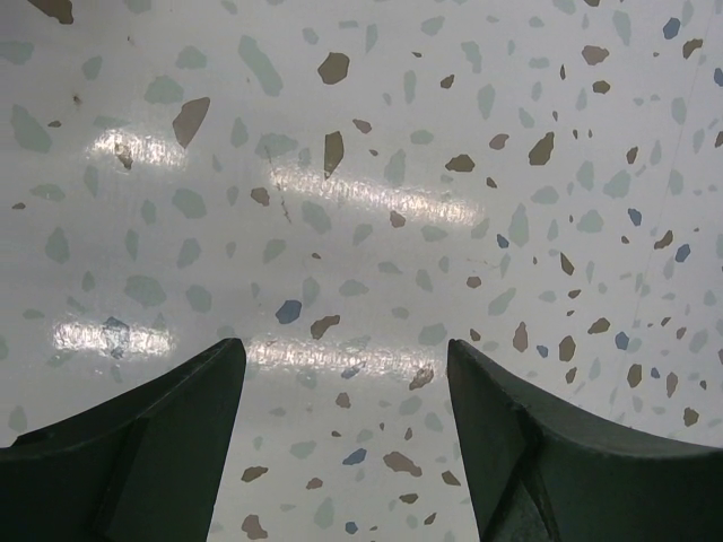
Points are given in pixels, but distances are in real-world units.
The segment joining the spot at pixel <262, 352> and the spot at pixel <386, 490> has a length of 13 centimeters.
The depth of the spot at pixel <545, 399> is 9 centimeters.
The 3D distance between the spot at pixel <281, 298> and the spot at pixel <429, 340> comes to 10 centimeters.
